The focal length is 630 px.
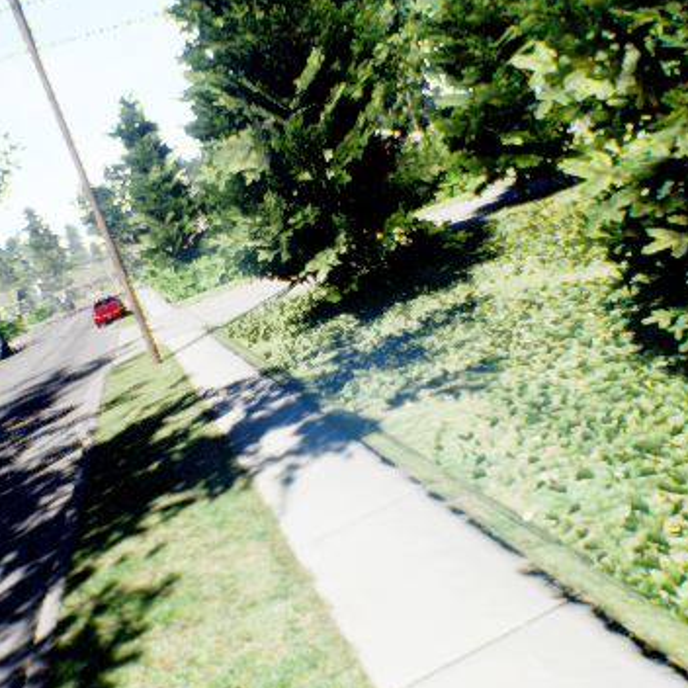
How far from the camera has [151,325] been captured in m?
26.2

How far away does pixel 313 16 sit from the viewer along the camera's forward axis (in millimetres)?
11097

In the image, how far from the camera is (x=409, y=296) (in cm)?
1336

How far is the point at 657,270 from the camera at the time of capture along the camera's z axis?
9301mm

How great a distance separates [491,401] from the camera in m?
6.49

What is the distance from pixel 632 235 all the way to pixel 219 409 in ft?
20.3

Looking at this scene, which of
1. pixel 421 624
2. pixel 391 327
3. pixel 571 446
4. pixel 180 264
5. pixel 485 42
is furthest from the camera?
pixel 180 264

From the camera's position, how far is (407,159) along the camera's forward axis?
39.8 ft

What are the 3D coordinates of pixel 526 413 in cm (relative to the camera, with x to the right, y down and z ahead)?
(166, 63, 605)

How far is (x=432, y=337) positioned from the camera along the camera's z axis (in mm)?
9928

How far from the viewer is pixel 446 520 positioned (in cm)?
465

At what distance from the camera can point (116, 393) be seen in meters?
13.6

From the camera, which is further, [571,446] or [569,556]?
[571,446]

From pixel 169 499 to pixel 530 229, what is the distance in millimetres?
12800

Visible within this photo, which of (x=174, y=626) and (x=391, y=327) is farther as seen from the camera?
(x=391, y=327)

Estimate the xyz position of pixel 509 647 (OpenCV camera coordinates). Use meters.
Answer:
(0.82, 1.54, 3.35)

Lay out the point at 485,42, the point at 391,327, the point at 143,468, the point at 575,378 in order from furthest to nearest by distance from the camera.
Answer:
the point at 485,42, the point at 391,327, the point at 143,468, the point at 575,378

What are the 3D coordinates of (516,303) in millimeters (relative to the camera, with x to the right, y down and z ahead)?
(2611, -636, 9988)

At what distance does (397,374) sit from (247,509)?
346 cm

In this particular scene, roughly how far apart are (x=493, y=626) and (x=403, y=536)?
1.17m

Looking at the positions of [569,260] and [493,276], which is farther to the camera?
[493,276]

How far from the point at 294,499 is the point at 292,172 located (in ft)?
23.7

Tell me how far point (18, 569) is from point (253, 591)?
136 inches
